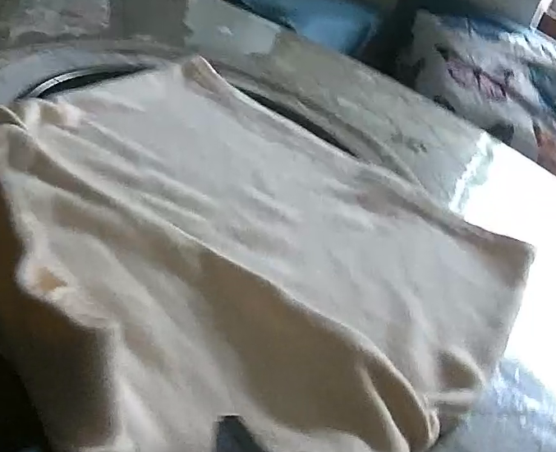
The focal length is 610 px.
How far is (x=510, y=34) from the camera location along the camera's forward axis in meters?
1.63

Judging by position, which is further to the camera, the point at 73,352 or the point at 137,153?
the point at 137,153

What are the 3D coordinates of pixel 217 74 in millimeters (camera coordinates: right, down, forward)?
(-42, -113, 444)

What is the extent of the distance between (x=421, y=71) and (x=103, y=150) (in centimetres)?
140.1

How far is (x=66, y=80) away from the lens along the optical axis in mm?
388

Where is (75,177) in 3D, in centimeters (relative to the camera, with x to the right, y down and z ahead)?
(-8.5, -2.1, 24.9)

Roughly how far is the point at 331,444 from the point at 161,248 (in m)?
0.10

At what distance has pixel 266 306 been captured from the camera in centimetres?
21.9

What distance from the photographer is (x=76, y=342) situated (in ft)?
0.44

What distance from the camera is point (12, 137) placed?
25.5 cm

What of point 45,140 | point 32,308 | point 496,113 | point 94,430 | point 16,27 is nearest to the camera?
point 94,430

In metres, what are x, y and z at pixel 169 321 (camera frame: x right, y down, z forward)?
(-0.037, 0.033, 0.205)

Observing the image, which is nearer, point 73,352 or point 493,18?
point 73,352

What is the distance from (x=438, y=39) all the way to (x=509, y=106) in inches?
10.66

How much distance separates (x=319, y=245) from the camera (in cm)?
30.9

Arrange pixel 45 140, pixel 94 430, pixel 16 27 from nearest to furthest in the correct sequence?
pixel 94 430, pixel 45 140, pixel 16 27

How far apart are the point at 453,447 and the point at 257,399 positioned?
9.1 cm

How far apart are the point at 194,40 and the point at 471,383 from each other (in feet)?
1.31

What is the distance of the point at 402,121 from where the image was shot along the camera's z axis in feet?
1.76

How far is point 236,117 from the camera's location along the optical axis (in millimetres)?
411

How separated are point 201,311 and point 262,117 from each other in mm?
231

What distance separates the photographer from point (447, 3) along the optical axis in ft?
5.87
